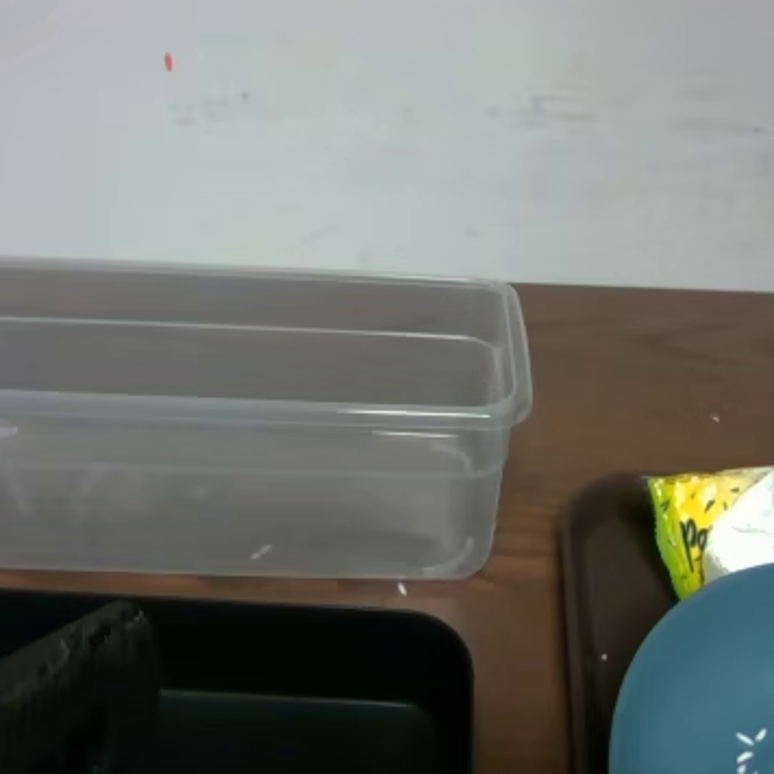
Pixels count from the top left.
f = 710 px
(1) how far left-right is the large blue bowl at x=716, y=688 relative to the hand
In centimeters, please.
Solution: 8.6 to the right
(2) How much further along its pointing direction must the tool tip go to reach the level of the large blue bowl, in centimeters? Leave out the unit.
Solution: 11.3
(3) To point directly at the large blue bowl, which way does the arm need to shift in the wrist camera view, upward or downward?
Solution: down
